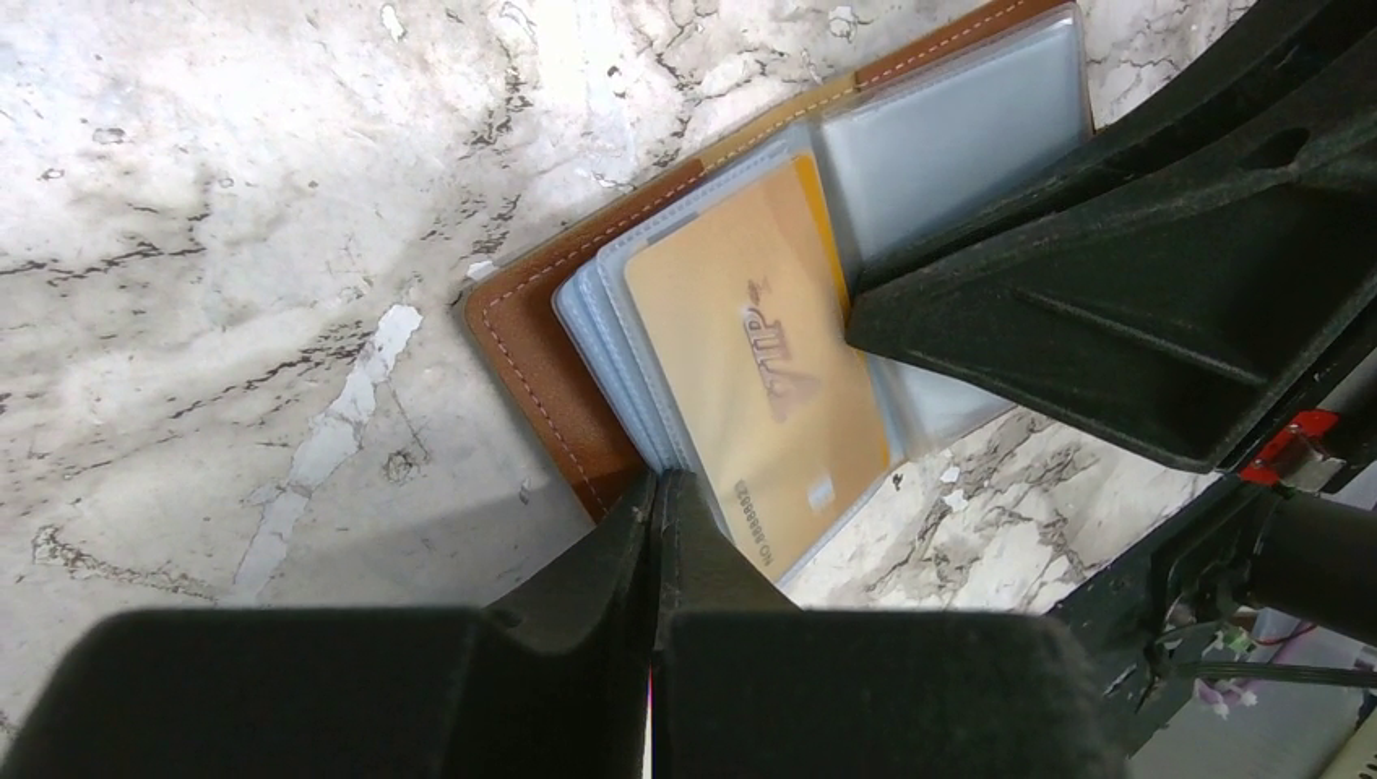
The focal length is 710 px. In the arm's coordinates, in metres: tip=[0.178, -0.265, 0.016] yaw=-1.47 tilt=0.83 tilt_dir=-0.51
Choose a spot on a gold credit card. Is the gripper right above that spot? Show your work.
Gold credit card: pixel (764, 357)
Going straight down, the gripper lands at: (638, 473)
Gap right in the image: about 0.024 m
Gap up in the image: about 0.027 m
Image right, in the arm's axes = (cos(yaw), sin(yaw)) = (cos(-1.47), sin(-1.47)) = (0.101, -0.995)
Image up, in the arm's axes = (-sin(yaw), cos(yaw)) = (0.995, 0.101)
Move = gap right * image right + gap up * image up = 0.024 * (0.101, -0.995) + 0.027 * (0.995, 0.101) = (0.029, -0.021) m
Goal = tip + move = (0.178, -0.265) + (0.029, -0.021) = (0.207, -0.286) m
Distance to move = sqrt(0.029^2 + (-0.021)^2) = 0.036 m
Lined up (within 0.02 m)? 0.036 >= 0.02, so no
